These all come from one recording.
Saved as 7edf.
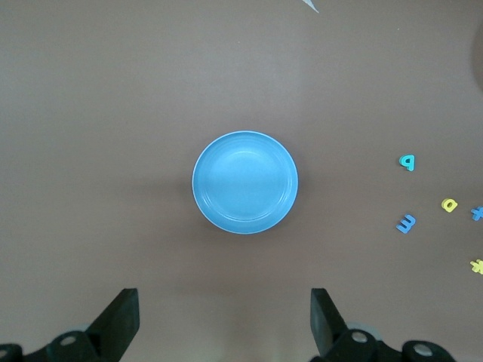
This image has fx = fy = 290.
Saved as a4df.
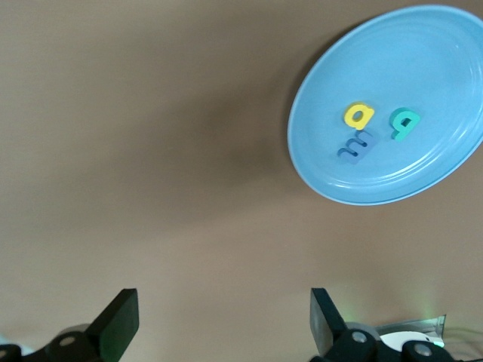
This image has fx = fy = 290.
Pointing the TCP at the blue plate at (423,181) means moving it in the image up.
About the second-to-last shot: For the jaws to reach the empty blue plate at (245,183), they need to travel 1 cm to the right, 3 cm up and 40 cm forward.
